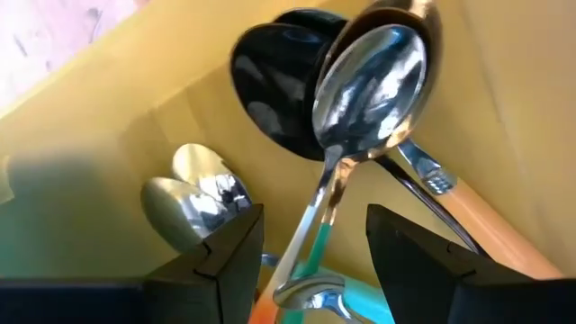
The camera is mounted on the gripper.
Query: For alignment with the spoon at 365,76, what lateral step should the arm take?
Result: Right 1.4 centimeters.
